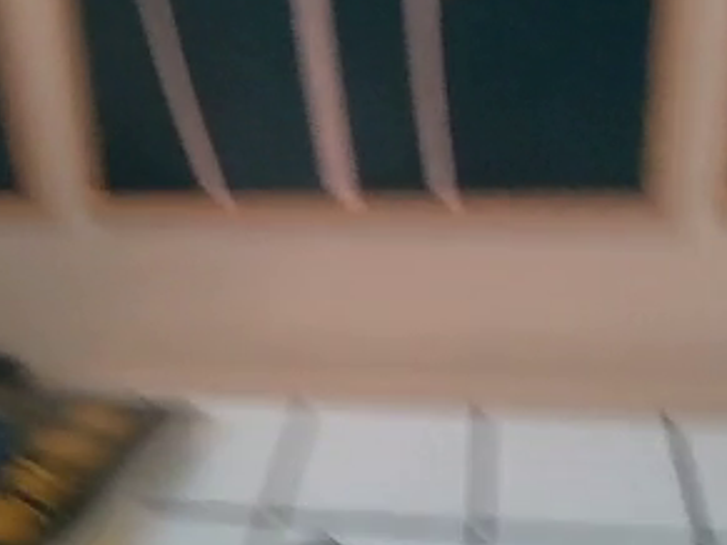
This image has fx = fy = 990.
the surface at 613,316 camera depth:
55 cm.
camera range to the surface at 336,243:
56 cm.
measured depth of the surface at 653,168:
52 cm.
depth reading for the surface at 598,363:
56 cm.
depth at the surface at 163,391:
60 cm.
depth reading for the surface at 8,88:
54 cm.
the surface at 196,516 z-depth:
48 cm.
